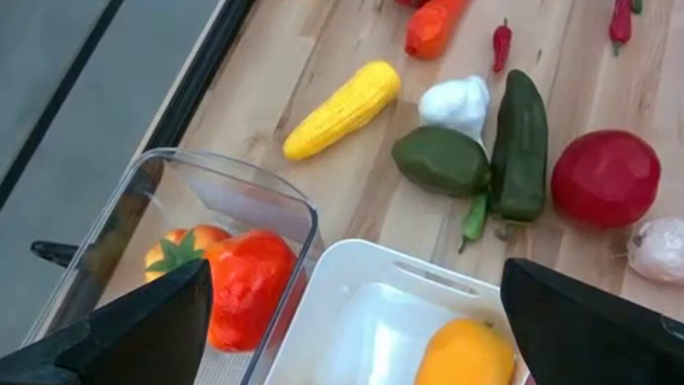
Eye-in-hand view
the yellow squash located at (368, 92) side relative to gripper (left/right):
right
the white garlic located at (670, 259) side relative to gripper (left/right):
right
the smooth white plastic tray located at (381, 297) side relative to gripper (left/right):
right
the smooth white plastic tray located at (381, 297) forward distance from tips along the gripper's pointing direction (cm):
20.8
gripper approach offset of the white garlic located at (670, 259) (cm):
16.1
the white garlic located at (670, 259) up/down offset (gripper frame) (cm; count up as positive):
-7.6
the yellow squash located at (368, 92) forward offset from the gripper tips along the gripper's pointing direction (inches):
12.0
